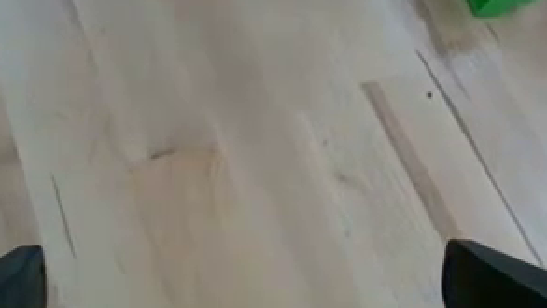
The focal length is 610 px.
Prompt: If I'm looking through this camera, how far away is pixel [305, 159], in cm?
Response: about 30.0 cm

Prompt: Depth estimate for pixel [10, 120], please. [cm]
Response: about 26.5 cm

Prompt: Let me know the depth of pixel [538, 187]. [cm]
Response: about 33.2 cm

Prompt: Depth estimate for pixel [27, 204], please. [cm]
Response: about 25.1 cm

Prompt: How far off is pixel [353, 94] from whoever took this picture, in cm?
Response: about 32.7 cm

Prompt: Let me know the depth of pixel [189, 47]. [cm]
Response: about 31.1 cm

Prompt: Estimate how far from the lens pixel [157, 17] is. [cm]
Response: about 31.5 cm

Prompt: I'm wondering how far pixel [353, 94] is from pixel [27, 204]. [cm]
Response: about 17.4 cm

